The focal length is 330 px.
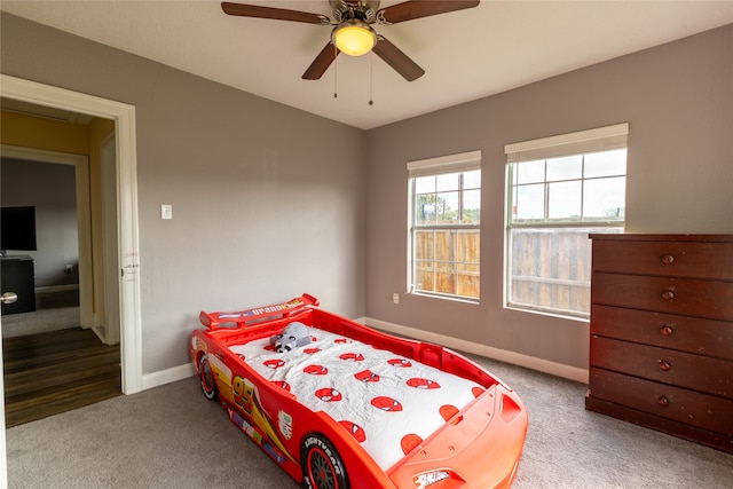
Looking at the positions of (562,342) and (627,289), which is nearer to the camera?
(627,289)

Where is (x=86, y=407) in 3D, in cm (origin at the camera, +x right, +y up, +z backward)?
(-191, -111, -228)

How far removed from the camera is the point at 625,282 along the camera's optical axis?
211 centimetres

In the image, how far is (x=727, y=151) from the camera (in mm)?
2090

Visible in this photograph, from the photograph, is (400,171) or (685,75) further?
(400,171)

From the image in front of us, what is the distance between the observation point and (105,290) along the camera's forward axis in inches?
138

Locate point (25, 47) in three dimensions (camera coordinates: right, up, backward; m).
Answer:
(-2.07, 1.19, -2.03)

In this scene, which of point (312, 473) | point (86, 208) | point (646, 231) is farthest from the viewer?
point (86, 208)

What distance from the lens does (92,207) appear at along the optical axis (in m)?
3.77

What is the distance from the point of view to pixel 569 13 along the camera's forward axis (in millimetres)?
1949

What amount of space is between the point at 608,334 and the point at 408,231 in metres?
2.07

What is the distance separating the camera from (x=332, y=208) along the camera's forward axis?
381 centimetres

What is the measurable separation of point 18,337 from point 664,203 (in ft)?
20.1

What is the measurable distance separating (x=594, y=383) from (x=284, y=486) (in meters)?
2.03

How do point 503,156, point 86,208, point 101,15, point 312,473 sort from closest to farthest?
point 312,473 → point 101,15 → point 503,156 → point 86,208

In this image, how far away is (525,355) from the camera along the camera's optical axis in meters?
2.93

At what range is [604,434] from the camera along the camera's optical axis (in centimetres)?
199

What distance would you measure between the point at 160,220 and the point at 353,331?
1.76m

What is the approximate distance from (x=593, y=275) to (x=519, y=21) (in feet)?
5.52

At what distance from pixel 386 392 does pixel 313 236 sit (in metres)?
2.15

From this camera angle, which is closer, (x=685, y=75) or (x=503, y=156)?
(x=685, y=75)

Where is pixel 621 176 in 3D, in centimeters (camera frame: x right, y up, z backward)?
(191, 51, -250)

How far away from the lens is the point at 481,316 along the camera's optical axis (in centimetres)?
319
